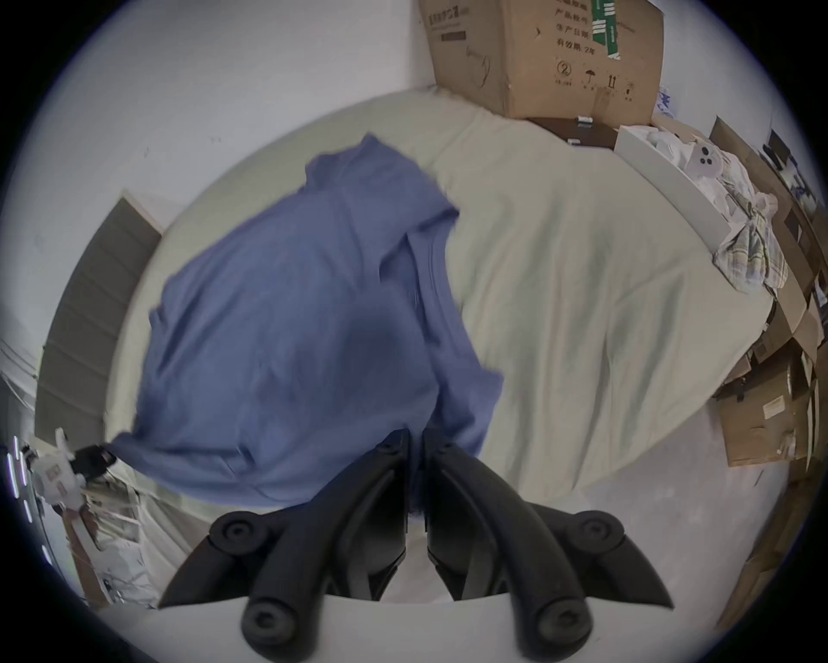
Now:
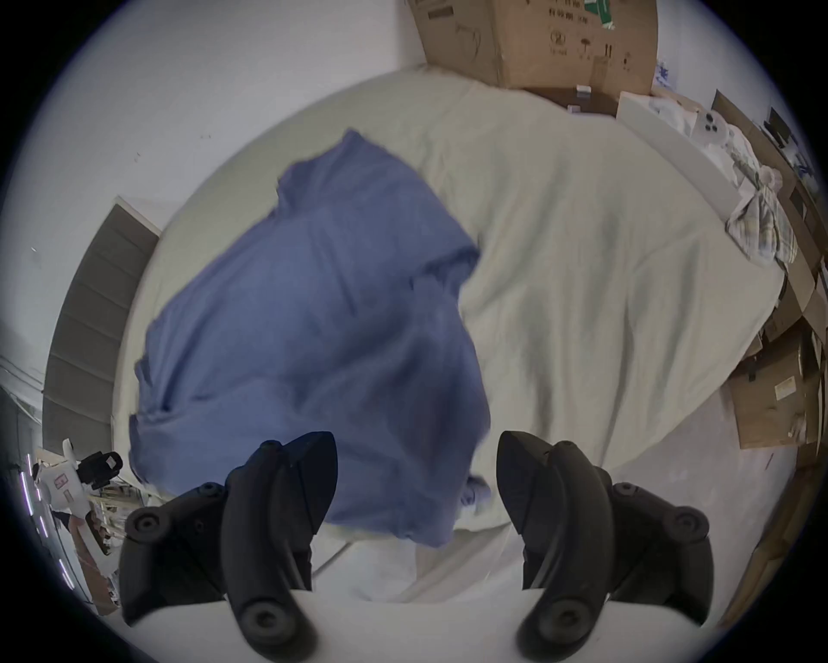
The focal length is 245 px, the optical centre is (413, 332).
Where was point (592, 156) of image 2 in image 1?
[588, 189]
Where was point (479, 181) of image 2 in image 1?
[478, 214]
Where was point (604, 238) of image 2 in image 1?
[591, 273]
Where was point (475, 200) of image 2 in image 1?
[474, 233]
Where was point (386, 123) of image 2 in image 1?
[394, 146]
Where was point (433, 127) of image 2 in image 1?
[438, 154]
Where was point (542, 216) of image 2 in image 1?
[535, 251]
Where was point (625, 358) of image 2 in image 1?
[602, 385]
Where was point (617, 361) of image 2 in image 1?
[594, 388]
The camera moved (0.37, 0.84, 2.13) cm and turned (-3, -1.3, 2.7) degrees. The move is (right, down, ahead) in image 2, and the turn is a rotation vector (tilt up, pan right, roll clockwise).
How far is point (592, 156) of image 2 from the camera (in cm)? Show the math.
Match in image 1: (588, 189)
Lens distortion: too large to triangulate
Estimated depth: about 20.3 cm
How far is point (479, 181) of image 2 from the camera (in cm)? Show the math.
Match in image 1: (478, 214)
Lens distortion: too large to triangulate
Estimated depth: about 21.9 cm
